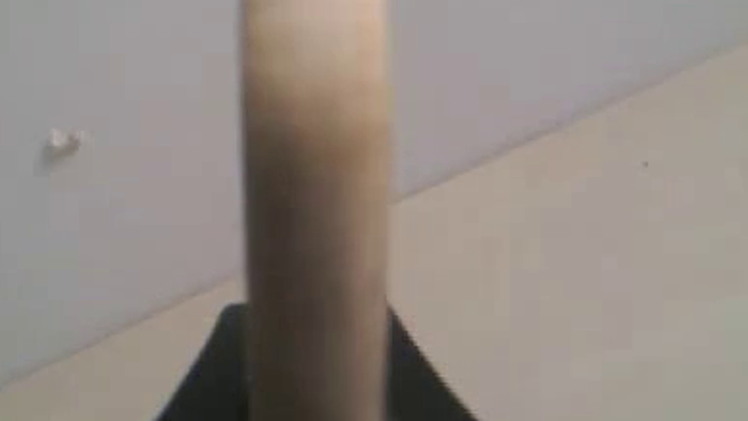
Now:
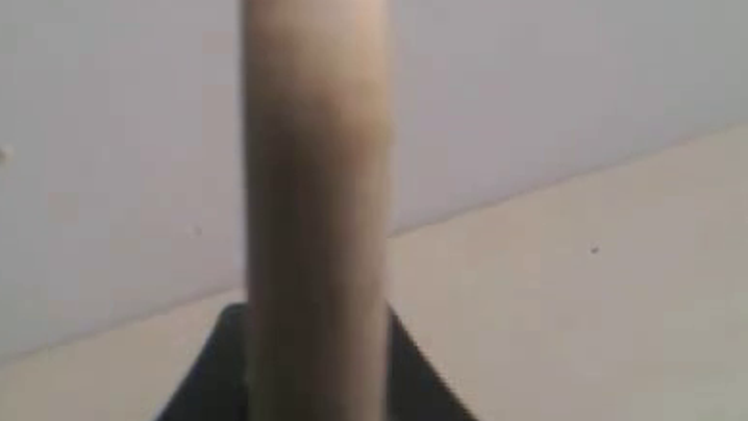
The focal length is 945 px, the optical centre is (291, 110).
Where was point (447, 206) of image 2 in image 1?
[512, 135]
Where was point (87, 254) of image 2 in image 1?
[175, 217]
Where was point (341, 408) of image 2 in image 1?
moved
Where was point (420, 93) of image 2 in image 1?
[451, 27]
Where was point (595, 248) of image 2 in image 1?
[648, 161]
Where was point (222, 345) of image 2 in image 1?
on the gripper
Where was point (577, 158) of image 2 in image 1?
[646, 68]
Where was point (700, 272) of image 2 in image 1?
out of view
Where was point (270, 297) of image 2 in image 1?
on the gripper
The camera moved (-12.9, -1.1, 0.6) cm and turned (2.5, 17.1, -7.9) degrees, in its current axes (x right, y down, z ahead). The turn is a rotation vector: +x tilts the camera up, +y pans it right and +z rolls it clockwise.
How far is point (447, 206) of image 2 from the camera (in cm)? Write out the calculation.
Same point in image 1: (512, 135)
Lens distortion: small
With the camera's turn undone = (512, 135) rotated by (-2.5, -17.1, 7.9) degrees = (219, 186)
Parallax in x = 219 - 447 = -228 px
Pixels from centre = 219 - 291 = -72 px
Depth = (focal length * move right - pixels from centre * move ahead) / parallax = (945 * (-12.9) - (-72) * 0.6) / (-228) = (-12190.5 - (-43.2)) / (-228) = -12147.3 / (-228) = 53.3 cm
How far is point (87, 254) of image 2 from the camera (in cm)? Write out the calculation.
Same point in image 1: (175, 217)
Lens distortion: small
With the camera's turn undone = (175, 217) rotated by (-2.5, -17.1, 7.9) degrees = (-151, 231)
Parallax in x = -151 - 87 = -238 px
Pixels from centre = -151 - 291 = -442 px
Depth = (focal length * move right - pixels from centre * move ahead) / parallax = (945 * (-12.9) - (-442) * 0.6) / (-238) = (-12190.5 - (-265.2)) / (-238) = -11925.3 / (-238) = 50.1 cm
